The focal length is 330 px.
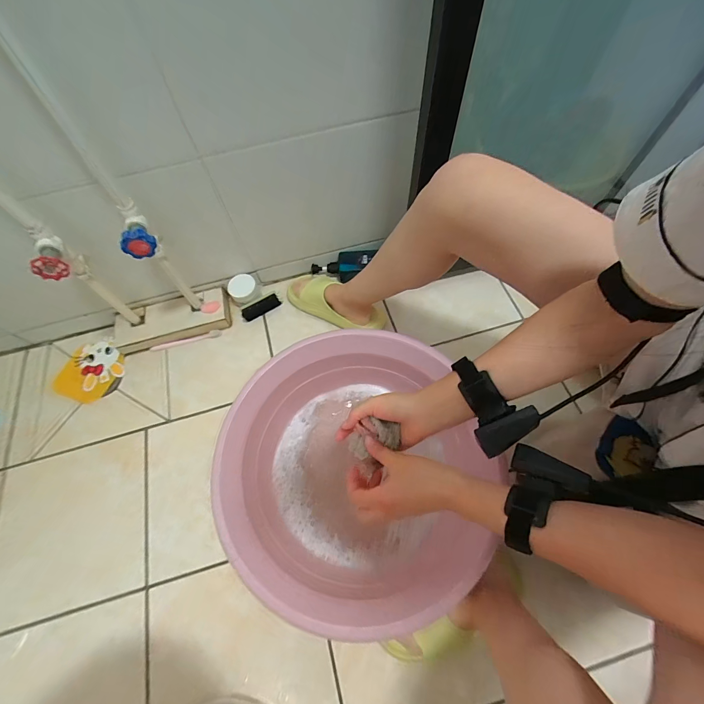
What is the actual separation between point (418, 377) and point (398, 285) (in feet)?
0.61

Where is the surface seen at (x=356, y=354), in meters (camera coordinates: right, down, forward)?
(0.009, 0.005, 0.644)

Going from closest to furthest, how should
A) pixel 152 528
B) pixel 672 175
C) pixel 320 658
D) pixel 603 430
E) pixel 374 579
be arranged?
pixel 672 175 < pixel 603 430 < pixel 374 579 < pixel 320 658 < pixel 152 528

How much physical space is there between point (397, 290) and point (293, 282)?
1.303ft

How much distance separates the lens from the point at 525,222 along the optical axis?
15.02 inches

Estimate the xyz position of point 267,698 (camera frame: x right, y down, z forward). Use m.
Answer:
(-0.135, 0.555, 0.531)

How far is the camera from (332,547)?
2.002 ft

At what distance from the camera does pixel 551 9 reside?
524mm

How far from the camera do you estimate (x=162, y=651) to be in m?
0.57

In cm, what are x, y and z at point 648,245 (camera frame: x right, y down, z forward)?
(22.1, -8.0, 24.8)

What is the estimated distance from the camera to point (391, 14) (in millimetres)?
360

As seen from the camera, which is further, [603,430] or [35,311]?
[35,311]

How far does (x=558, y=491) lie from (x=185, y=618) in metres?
0.65

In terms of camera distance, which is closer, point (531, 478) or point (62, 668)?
point (531, 478)

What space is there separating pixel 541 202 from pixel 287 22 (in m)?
0.39

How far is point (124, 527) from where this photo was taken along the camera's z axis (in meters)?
0.65

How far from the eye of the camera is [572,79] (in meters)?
0.73

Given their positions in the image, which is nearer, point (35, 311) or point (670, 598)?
point (670, 598)

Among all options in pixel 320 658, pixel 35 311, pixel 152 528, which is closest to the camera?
pixel 320 658

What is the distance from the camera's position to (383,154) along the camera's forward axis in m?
0.70

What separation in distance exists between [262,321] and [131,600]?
0.62 m

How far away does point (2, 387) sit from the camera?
0.83 metres

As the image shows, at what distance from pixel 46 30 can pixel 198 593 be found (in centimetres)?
87.2
